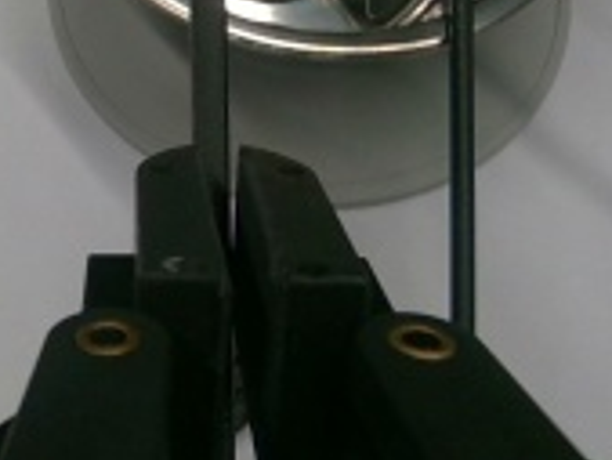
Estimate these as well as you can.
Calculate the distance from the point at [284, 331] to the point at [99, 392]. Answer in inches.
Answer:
0.8 in.
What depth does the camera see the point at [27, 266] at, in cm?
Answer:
20.3 cm.
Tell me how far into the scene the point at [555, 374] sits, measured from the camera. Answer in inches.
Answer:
8.5 in.
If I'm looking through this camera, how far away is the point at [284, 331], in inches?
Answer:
2.9 in.
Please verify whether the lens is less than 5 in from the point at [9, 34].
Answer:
No.
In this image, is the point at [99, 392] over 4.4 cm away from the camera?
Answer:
Yes.
